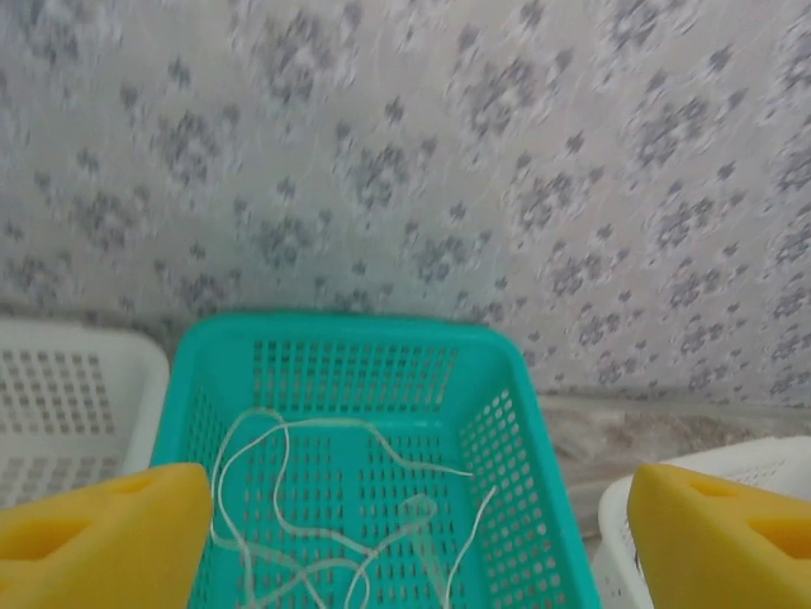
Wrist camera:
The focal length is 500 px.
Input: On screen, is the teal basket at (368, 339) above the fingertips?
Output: Yes.
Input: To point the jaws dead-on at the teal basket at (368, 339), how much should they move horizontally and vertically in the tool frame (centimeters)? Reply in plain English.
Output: Go 3.9 centimetres left and 12.3 centimetres down.
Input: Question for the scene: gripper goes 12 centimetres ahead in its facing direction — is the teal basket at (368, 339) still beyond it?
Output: Yes.
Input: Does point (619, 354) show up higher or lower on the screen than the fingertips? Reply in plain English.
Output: Point (619, 354) is higher in the picture.
